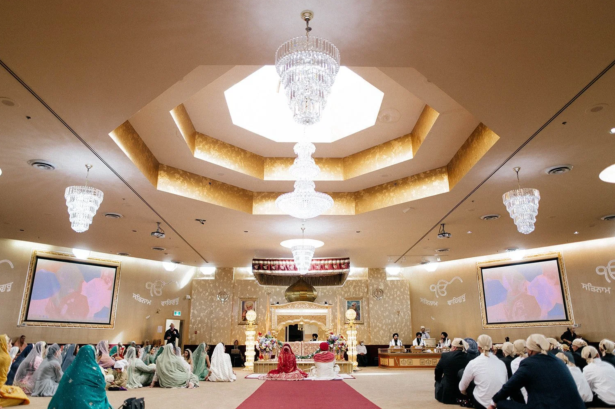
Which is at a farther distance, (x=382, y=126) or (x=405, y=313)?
(x=405, y=313)

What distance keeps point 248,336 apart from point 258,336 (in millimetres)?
637

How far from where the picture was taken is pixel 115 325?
15.8 metres

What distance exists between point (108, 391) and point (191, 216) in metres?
4.39

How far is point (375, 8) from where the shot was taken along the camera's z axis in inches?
168

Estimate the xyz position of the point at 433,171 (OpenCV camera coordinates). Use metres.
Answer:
(2.91, -0.76, 9.50)

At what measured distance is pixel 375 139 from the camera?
906 cm

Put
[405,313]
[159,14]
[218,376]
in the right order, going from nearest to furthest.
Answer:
1. [159,14]
2. [218,376]
3. [405,313]

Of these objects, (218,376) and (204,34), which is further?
(218,376)

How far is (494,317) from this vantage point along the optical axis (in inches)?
632

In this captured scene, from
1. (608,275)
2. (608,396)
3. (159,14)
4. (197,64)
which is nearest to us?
(159,14)

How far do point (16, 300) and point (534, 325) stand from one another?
17.7m

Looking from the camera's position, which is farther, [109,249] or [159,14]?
[109,249]

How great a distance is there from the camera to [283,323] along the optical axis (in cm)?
1822

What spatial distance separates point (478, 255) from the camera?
53.5 ft

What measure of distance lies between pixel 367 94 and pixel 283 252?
333 inches

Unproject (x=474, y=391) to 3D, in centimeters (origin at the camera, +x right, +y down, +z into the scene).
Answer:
(245, 274, 598)

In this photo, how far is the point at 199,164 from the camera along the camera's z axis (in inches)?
354

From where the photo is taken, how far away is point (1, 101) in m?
5.68

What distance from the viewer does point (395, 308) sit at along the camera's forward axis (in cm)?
1864

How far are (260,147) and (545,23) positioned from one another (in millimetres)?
6291

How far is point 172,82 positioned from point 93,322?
12878 millimetres

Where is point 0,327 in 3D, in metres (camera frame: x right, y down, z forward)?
(-9.50, 3.82, 12.79)
